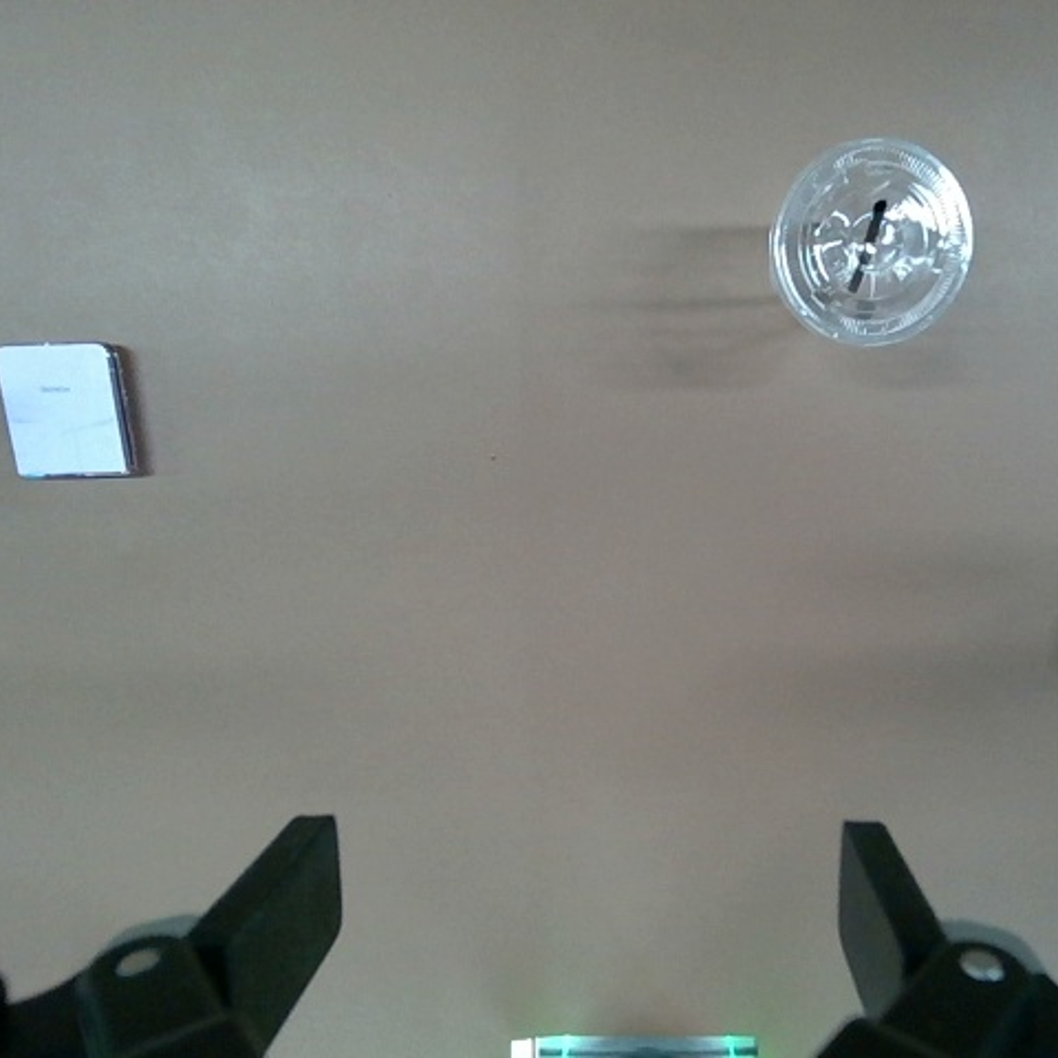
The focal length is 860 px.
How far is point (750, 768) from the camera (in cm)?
62.6
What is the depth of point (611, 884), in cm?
64.3
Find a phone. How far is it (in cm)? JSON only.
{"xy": [67, 411], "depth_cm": 54.6}
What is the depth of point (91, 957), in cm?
64.7
